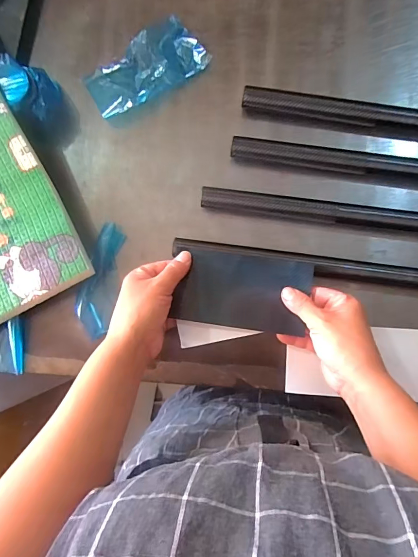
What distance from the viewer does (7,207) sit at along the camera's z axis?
41.4 cm

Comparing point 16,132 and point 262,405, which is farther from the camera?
point 262,405

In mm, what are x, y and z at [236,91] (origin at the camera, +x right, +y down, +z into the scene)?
(32, -222, 431)

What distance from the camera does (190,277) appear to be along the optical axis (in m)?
0.412

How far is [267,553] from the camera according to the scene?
6.65 inches

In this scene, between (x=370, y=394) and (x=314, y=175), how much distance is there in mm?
243

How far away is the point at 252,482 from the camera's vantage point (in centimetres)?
21.1

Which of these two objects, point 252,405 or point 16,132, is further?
point 252,405

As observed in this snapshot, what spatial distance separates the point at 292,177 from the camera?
425mm

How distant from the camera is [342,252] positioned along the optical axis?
1.352 ft

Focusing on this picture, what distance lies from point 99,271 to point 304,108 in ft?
0.991

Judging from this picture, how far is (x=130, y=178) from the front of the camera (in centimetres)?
44.6

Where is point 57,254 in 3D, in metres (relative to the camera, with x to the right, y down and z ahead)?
(-0.169, -0.027, 0.405)

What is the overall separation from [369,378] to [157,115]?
37.3cm

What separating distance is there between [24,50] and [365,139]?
0.430m

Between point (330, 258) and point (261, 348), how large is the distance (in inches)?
5.06

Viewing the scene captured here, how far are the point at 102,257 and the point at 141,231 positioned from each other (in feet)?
0.185

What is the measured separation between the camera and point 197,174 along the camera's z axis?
0.438 meters

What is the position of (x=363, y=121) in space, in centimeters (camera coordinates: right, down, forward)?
(17.4, -17.6, 41.1)

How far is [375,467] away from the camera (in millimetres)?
227
